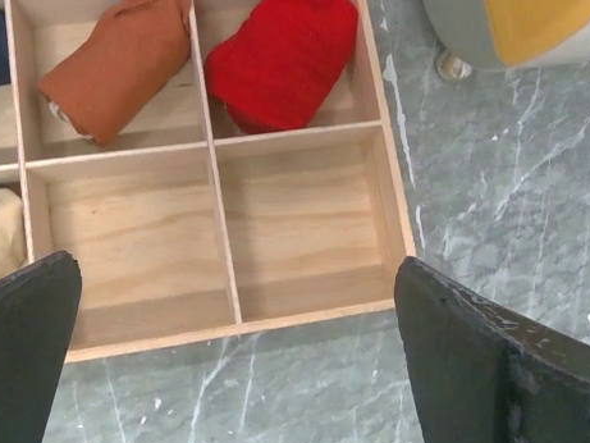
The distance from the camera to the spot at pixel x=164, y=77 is 13.5 inches.
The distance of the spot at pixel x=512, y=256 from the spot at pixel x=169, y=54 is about 10.8 inches.
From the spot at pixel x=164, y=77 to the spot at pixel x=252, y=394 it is 8.3 inches.
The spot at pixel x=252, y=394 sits 14.3 inches from the camera.
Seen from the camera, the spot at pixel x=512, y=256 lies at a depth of 16.0 inches.
